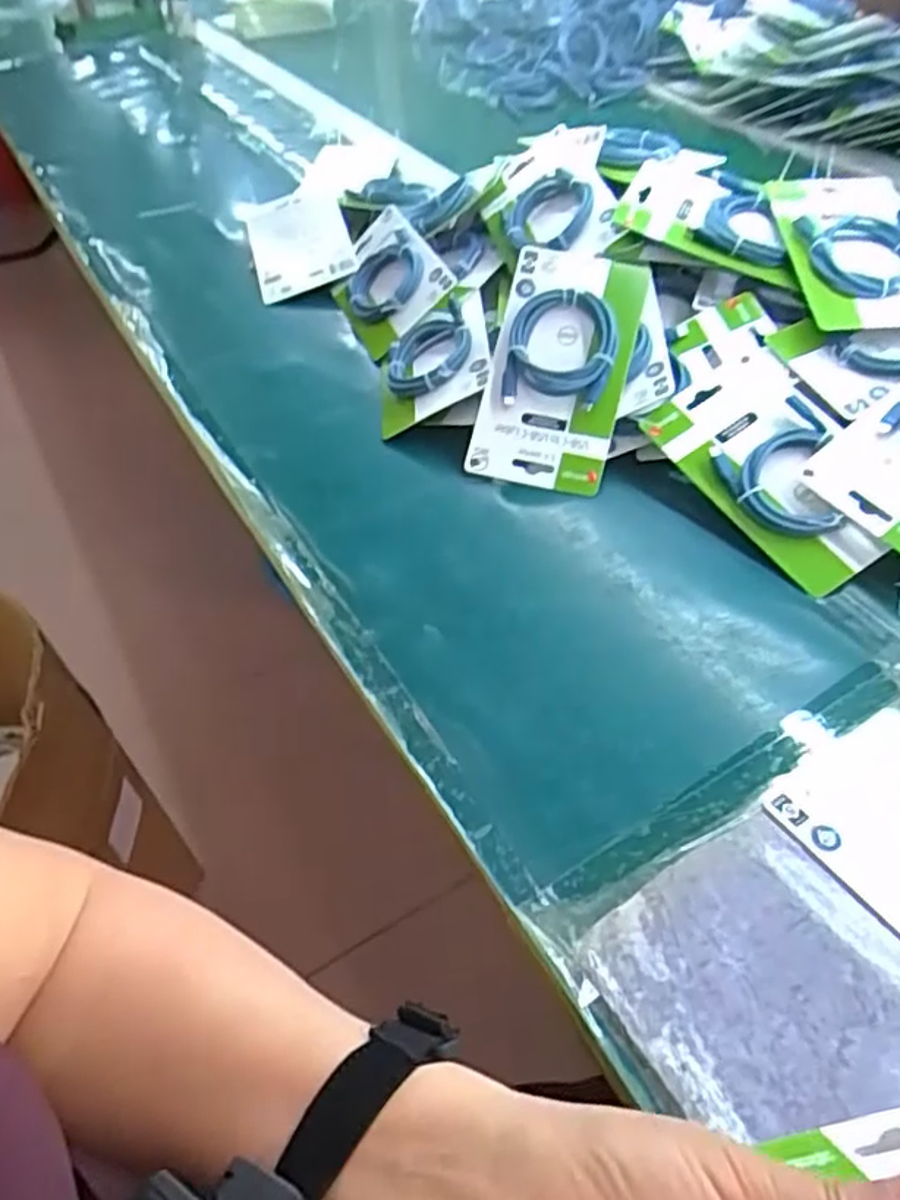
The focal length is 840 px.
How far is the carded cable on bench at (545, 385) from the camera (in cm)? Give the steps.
Edges: (583, 255), (526, 487)
Physical size ≈ 17.8 cm
Size in pixels = sqrt((583 - 526)^2 + (487 - 255)^2) = 239 px
Depth = focal length * physical size / size in pixels = 840 * 17.8 / 239 = 62.6 cm
